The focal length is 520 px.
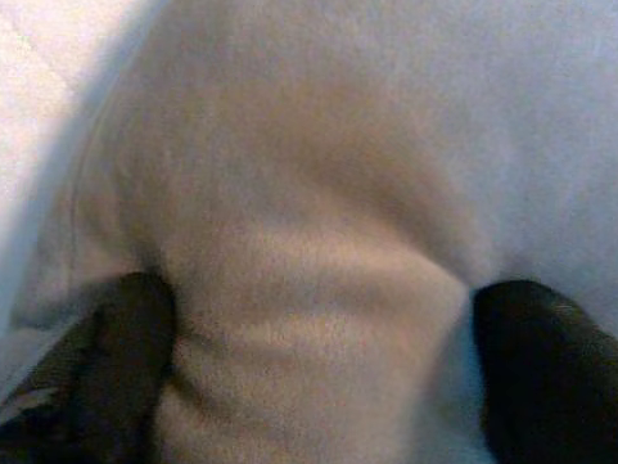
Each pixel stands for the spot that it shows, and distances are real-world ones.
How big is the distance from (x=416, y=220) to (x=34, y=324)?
0.08 meters

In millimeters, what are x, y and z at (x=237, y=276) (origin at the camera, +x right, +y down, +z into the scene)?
(-13, 8, 90)

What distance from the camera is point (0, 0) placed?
0.425 feet

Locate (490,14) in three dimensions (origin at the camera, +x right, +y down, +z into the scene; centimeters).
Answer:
(2.9, -3.5, 8.8)

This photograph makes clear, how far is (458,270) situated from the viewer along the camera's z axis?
0.09m

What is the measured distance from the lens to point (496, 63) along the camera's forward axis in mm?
90

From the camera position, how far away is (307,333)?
0.09 meters

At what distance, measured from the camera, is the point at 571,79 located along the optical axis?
92 mm

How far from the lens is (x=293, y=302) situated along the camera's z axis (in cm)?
8.8

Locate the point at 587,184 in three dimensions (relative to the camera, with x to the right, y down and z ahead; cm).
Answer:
(4.8, -0.8, 9.4)

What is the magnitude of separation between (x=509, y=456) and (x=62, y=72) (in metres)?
0.12

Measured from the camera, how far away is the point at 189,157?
0.09m

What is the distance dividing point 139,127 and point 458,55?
0.06 metres

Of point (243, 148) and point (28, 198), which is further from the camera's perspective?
point (28, 198)

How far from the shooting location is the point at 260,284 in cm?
8.8

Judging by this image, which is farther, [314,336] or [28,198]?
[28,198]

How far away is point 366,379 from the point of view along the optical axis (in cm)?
8.6

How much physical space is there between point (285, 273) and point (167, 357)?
2.6cm

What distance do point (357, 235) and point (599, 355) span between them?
1.54 inches
